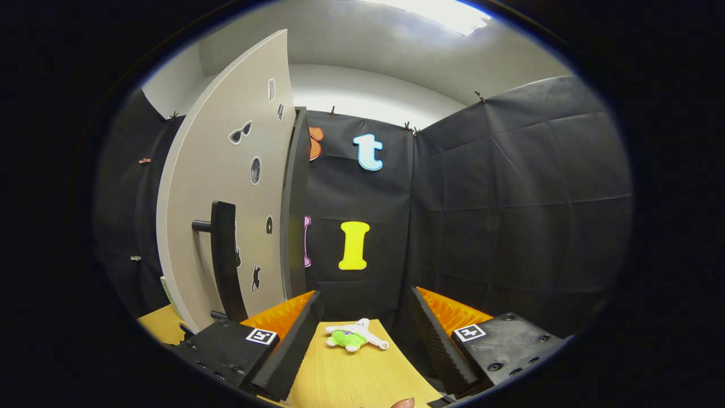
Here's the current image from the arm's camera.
- Report the depth value at pixel (426, 277). Measure in m.
- 0.840 metres
- what depth is the cabinet door at (226, 187) at
Measure in m.
- 0.141 metres
- Would pixel (311, 113) be more than 0.39 metres from the camera in this shot? Yes or no?
- yes
- Q: distance between pixel (388, 119) and the cabinet door at (226, 187) in m?
- 1.221 metres
- I want to know how far pixel (282, 293) is from the camera. Measure in m.
- 0.345 metres
- What's the range from the camera to pixel (469, 121) in m?
- 0.695 metres
- Which is closer to where the photo was taken from, pixel (249, 199) or pixel (288, 284)?
- pixel (249, 199)
- need distance pixel (249, 199) to pixel (288, 284)
Measure in m.
- 0.274 metres
